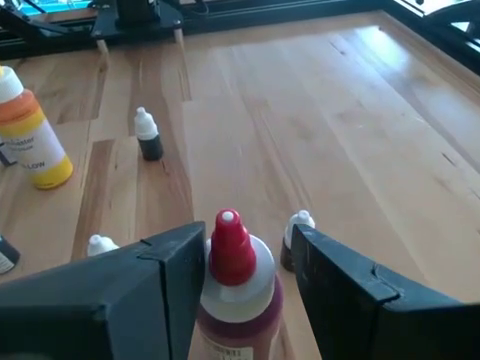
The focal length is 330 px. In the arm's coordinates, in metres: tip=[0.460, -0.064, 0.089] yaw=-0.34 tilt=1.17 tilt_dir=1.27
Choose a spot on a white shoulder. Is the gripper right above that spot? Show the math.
White shoulder: at (268, 285)
Going straight down, the gripper lands at: (253, 236)
Offset right in the picture ≈ 0.003 m
Offset up in the picture ≈ -0.016 m
Picture right, in the arm's axes = (cos(yaw), sin(yaw)) = (cos(-0.34), sin(-0.34)) = (0.943, -0.333)
Picture up, in the arm's axes = (-sin(yaw), cos(yaw)) = (0.333, 0.943)
Move = offset right · picture right + offset up · picture up = 0.003 · (0.943, -0.333) + (-0.016) · (0.333, 0.943) = (-0.002, -0.016) m
New position = tip + move = (0.460, -0.064) + (-0.002, -0.016) = (0.458, -0.080) m
Length of the move = √((-0.002)² + (-0.016)²) = 0.016 m
Lined up (within 0.02 m)? 0.016 < 0.02, so yes
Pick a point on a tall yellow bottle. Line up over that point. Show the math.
Tall yellow bottle: at (22, 130)
Going straight down, the gripper lands at: (253, 236)
Offset right in the picture ≈ -0.157 m
Offset up in the picture ≈ 0.126 m
Picture right, in the arm's axes = (cos(yaw), sin(yaw)) = (cos(-0.34), sin(-0.34)) = (0.943, -0.333)
Picture up, in the arm's axes = (-sin(yaw), cos(yaw)) = (0.333, 0.943)
Move = offset right · picture right + offset up · picture up = -0.157 · (0.943, -0.333) + 0.126 · (0.333, 0.943) = (-0.106, 0.171) m
New position = tip + move = (0.460, -0.064) + (-0.106, 0.171) = (0.354, 0.107) m
Length of the move = √((-0.106)² + 0.171²) = 0.201 m
Lined up before the move (within 0.02 m)? 0.201 ≥ 0.02, so no
